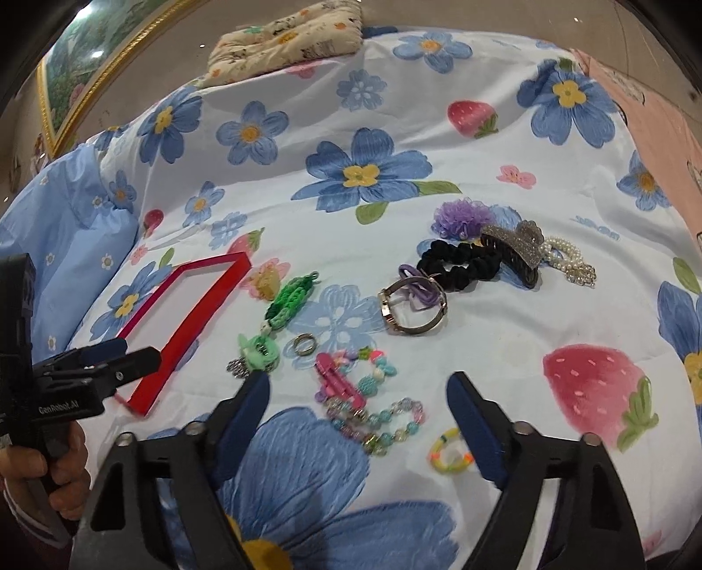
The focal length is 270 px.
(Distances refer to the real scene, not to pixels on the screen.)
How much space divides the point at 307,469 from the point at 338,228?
32.1 centimetres

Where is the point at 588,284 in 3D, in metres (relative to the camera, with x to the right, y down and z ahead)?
(0.245, -0.018, 0.207)

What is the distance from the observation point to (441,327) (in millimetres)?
225

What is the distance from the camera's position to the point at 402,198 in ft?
1.399

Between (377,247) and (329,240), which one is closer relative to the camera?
(377,247)

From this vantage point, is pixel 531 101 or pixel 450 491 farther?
pixel 531 101

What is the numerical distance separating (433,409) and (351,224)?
0.292 metres

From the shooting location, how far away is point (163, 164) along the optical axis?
1.760ft

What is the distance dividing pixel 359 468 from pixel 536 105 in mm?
682

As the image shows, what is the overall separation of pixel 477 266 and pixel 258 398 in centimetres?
22.0

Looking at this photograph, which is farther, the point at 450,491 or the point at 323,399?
the point at 323,399

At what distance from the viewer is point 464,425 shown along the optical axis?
3.52 inches

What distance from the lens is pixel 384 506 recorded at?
124 mm

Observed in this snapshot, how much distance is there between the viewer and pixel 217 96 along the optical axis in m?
0.445

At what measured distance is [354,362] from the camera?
22.1cm

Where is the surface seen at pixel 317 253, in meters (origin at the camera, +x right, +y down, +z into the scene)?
(-0.052, -0.063, 0.356)

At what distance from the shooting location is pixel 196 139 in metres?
0.500

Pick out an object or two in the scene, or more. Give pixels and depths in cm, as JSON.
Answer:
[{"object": "bed quilt", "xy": [505, 333], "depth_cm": 20.0}]
